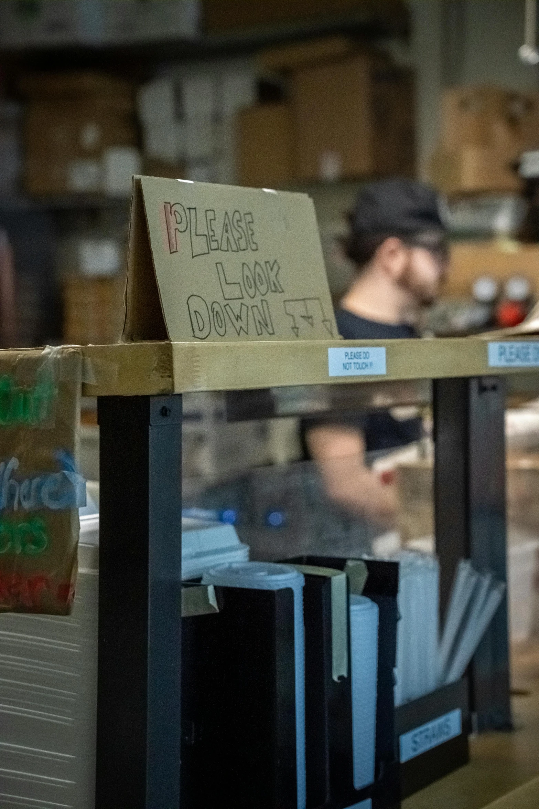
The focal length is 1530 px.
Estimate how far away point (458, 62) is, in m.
5.05
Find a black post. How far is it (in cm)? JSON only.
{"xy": [474, 520], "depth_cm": 223.1}
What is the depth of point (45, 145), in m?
5.33
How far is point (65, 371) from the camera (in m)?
1.79
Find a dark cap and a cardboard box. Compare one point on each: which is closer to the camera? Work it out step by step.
Dark cap: at (396, 209), depth: about 338.4 cm
Cardboard box: at (352, 119), depth: about 478.7 cm
Comparison: 338.4 < 478.7
Closer: dark cap
